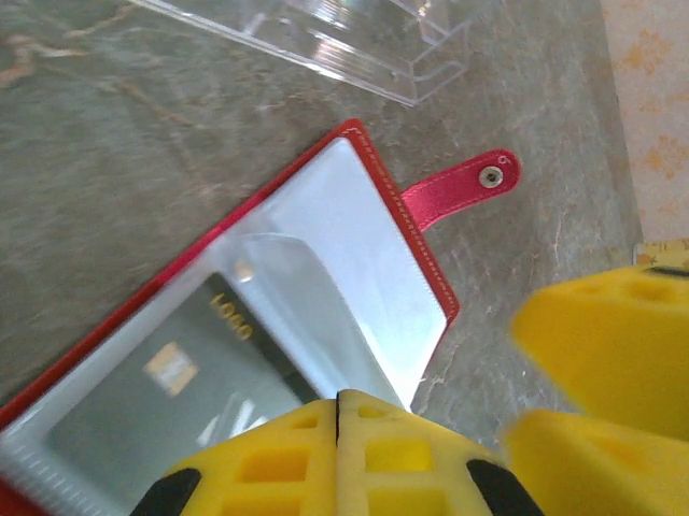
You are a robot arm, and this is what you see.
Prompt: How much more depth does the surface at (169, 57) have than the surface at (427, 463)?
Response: The gap is 5.4cm.

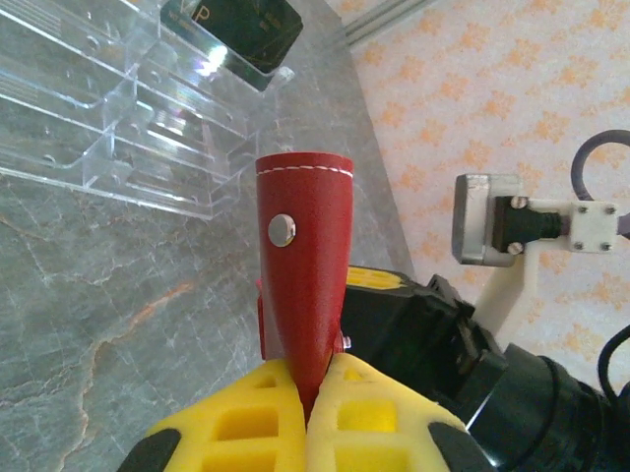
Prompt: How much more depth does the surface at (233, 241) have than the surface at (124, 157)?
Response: The gap is 6.8cm.

